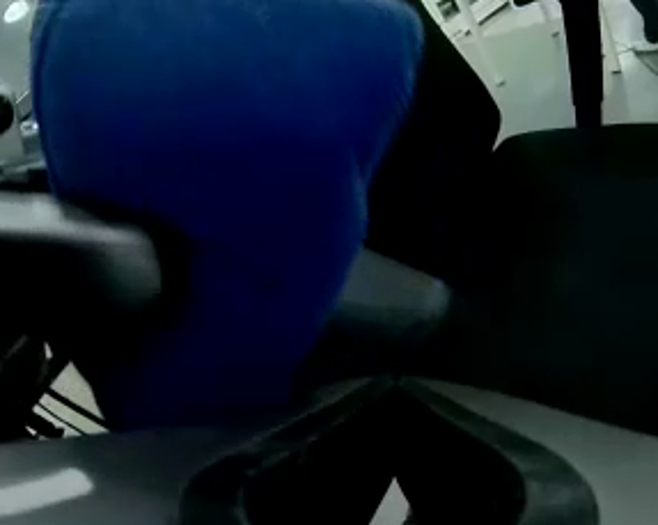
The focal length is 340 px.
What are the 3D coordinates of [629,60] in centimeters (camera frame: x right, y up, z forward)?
(166.1, 110.1, 127.8)

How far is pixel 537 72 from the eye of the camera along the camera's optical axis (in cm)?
188.7

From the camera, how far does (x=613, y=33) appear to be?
156.5 cm

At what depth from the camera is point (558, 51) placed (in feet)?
6.234

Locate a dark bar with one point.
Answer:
(381, 301)

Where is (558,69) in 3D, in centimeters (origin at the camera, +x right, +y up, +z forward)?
(148.3, 124.9, 173.3)

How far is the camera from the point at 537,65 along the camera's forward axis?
195.6cm

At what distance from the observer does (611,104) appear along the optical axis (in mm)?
1195

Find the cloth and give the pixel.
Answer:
(218, 173)

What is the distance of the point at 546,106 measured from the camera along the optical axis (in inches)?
61.10

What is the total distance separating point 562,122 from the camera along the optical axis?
1373mm

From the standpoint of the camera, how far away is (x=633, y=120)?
3.407 ft
